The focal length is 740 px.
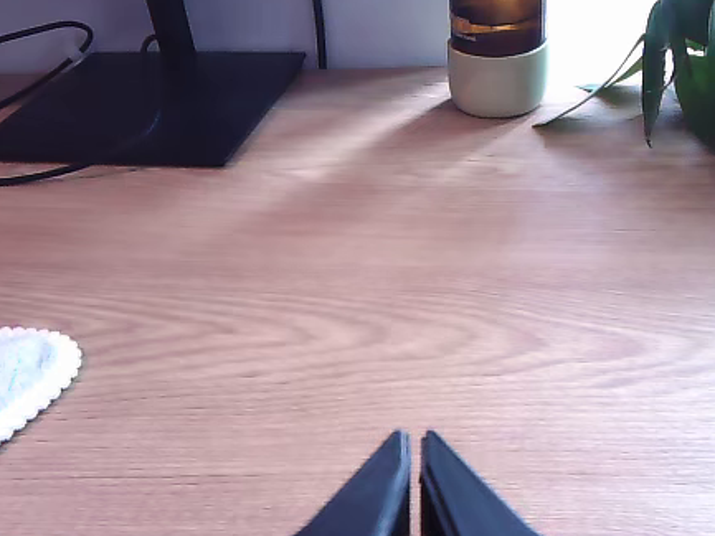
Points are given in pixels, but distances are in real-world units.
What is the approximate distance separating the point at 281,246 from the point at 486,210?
0.11 meters

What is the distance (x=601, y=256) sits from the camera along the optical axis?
33.8 centimetres

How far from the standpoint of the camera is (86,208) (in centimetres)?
43.1

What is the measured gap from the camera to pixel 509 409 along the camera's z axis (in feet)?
0.88

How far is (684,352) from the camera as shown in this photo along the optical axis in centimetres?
28.1

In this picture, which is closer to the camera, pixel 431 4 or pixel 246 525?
pixel 246 525

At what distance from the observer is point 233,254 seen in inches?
14.77

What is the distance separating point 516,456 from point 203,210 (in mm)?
235

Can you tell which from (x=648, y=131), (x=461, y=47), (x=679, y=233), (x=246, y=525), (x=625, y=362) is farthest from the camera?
(x=461, y=47)

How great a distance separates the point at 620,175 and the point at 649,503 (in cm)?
21.4

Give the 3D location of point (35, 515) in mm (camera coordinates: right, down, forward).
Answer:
(-108, 83, 256)

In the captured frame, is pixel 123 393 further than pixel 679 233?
No

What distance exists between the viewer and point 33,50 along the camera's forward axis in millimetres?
624

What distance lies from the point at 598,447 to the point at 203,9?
466 mm

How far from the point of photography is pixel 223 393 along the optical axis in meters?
0.29

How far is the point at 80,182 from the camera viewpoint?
18.09 inches

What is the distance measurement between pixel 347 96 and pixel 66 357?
28.5cm

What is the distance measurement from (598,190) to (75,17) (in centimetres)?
43.4

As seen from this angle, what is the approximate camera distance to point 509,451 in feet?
0.83

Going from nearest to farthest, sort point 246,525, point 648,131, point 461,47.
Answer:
point 246,525
point 648,131
point 461,47

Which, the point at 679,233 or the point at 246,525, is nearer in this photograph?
the point at 246,525

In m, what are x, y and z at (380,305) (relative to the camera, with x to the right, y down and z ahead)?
(0.010, 0.017, 0.327)

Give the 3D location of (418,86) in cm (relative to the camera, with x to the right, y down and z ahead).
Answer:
(4.3, -12.7, 52.7)
